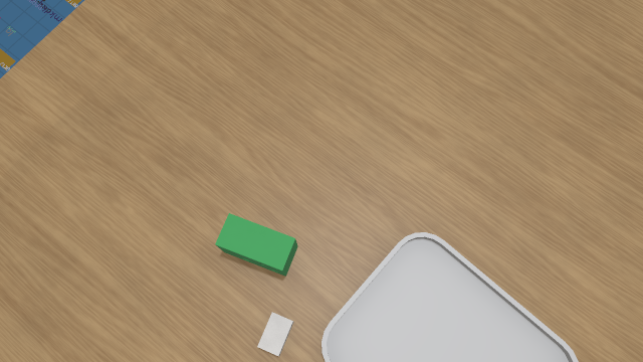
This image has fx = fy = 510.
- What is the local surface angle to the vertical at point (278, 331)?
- around 90°
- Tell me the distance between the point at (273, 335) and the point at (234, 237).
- around 10.5 centimeters
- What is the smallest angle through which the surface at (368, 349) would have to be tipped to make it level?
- around 0°
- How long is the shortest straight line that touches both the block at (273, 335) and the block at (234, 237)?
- around 3.9 centimeters
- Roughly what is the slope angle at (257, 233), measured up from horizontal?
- around 0°
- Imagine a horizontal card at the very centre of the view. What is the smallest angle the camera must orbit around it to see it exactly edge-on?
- around 73°
